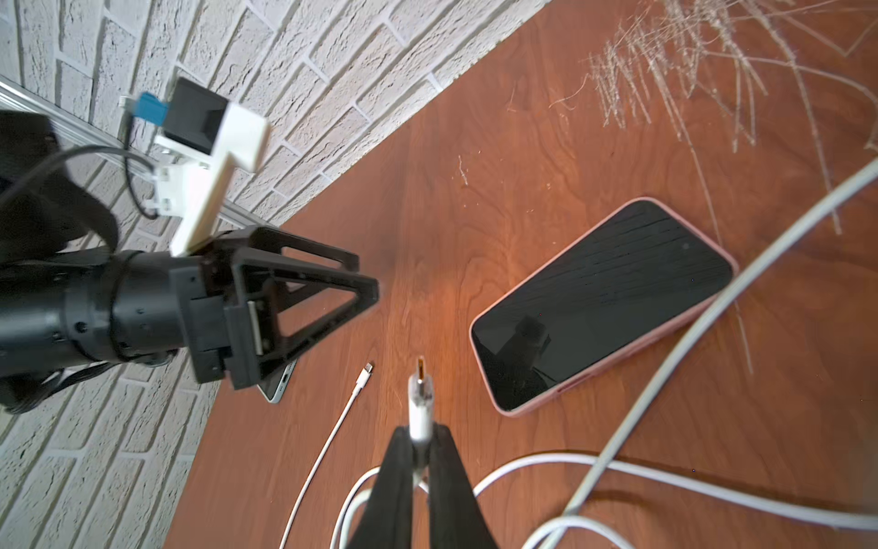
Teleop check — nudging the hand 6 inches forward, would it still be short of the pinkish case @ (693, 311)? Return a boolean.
False
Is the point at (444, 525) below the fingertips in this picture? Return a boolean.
True.
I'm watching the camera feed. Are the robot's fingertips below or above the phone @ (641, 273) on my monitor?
Below.
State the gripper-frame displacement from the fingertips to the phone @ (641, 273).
5.2 inches to the right, 0.1 inches up, 4.1 inches forward.
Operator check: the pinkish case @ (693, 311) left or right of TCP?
Right.
